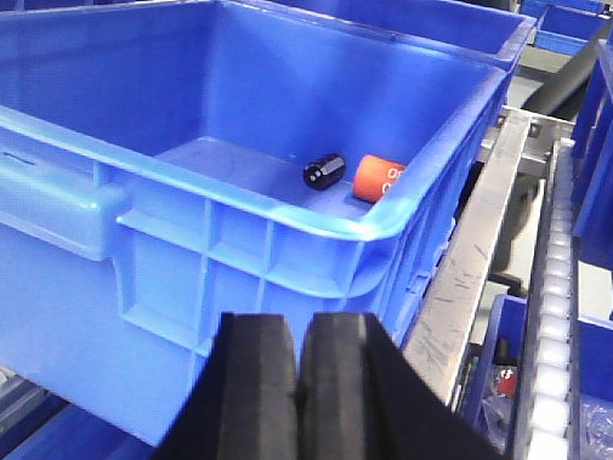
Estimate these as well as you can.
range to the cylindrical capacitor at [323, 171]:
612 millimeters
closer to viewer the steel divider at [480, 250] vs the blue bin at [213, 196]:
the blue bin
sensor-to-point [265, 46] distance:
627 millimeters
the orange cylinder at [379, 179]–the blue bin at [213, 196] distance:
416 millimeters
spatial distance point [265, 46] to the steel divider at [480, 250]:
298 millimeters
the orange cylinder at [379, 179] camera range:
609 millimeters
